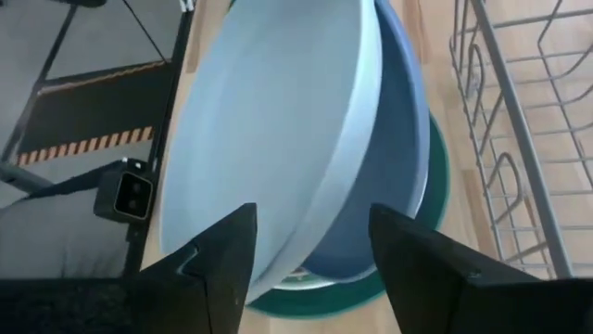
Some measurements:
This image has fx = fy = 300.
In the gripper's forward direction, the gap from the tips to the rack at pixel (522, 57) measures 23 centimetres.
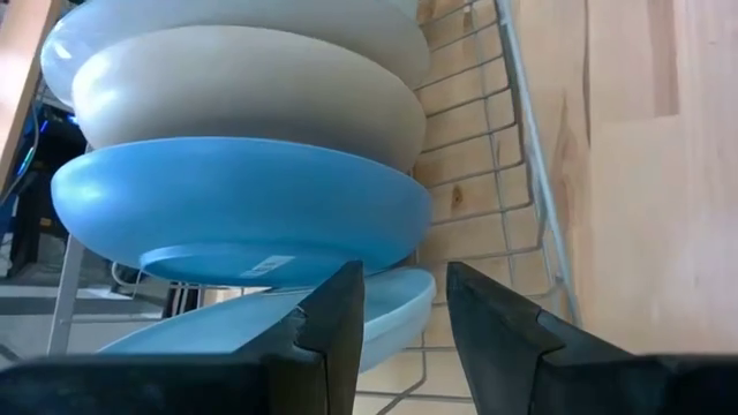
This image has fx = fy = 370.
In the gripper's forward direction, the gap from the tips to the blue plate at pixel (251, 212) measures 4 centimetres.
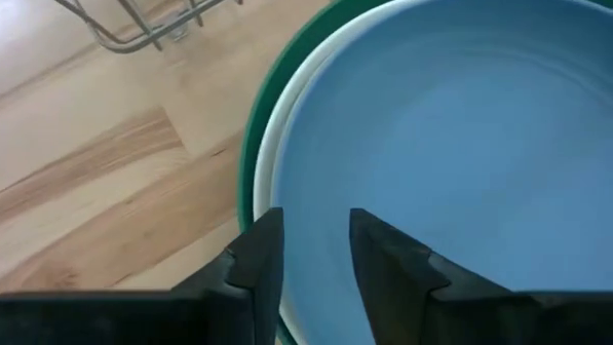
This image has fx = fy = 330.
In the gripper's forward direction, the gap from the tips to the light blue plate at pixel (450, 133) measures 7 centimetres.
